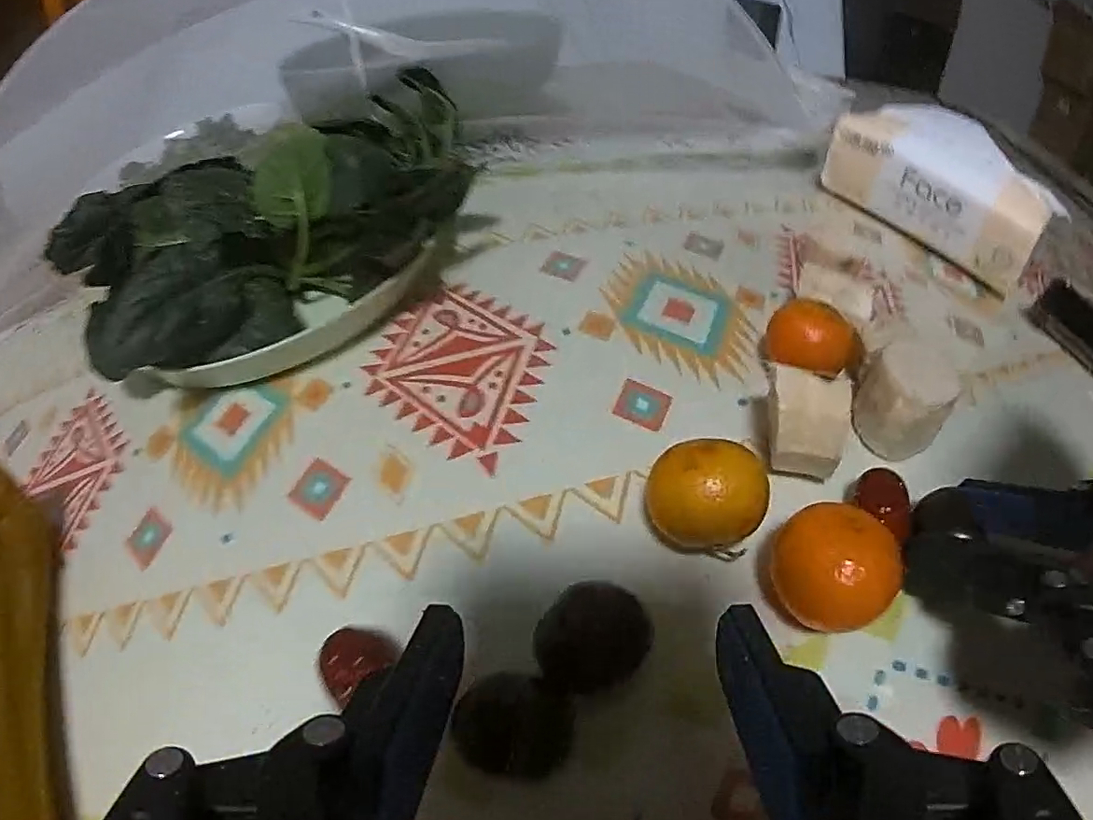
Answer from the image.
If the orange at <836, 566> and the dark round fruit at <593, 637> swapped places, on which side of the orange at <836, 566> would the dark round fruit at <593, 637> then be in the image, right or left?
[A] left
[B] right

B

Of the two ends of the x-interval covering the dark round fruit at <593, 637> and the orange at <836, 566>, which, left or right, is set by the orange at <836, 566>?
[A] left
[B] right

B

